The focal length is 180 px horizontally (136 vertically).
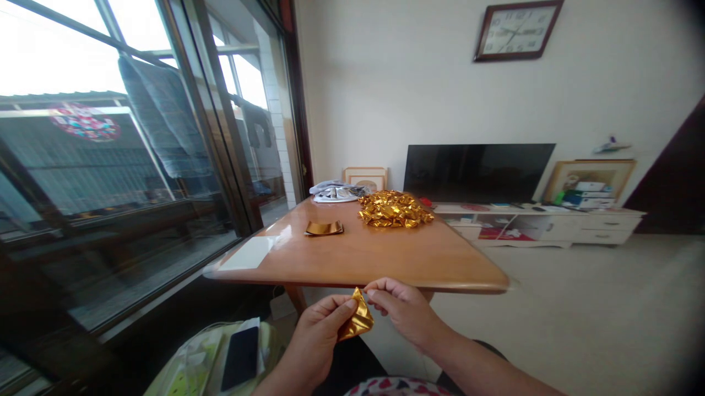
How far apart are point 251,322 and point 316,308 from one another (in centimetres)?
55.3

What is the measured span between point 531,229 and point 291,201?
2585mm

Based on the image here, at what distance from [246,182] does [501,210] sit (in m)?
2.211

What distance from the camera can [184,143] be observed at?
149.4 cm

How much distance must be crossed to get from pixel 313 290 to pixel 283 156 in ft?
5.016

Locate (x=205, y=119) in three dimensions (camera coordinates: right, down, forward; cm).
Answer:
(-65.4, -48.6, 77.4)

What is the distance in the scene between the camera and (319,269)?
0.474 m

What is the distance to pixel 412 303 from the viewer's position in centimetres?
25.1

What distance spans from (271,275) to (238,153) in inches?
30.39

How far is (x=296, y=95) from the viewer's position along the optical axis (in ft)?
4.689

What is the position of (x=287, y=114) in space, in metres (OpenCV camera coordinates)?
(-0.582, -1.026, 1.531)

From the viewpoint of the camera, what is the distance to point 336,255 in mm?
541

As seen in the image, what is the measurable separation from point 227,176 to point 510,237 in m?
2.511

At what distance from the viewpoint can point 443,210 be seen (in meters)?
1.719

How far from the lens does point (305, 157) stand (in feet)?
5.452

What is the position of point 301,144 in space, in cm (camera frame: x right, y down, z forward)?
(-47.9, -71.4, 159.8)

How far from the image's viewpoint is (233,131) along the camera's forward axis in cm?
80.8

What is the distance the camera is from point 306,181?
1.763 metres
